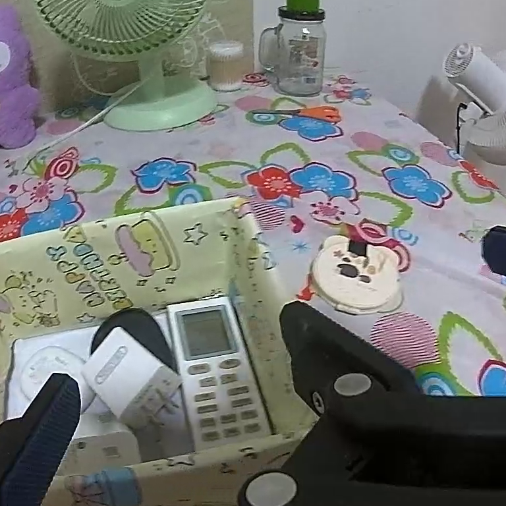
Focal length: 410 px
Prompt: Distance of the white remote control at <222, 394> from the lens? Answer in a sentence.
Response: The white remote control at <222, 394> is at a depth of 9.0 inches.

Prompt: 5 inches wide hole, the white charger at <126, 377> pass or not
True or false?
Response: True.

Prompt: How far is it from the white charger at <126, 377> over to the white remote control at <222, 394>? Answer in a sentence.
Response: Measured in 3D, the distance from the white charger at <126, 377> to the white remote control at <222, 394> is 2.2 inches.

Prompt: Estimate how far from the lens the white charger at <126, 377> is. Answer in a sentence.
Response: From the viewpoint of this photo, the white charger at <126, 377> is 8.4 inches away.

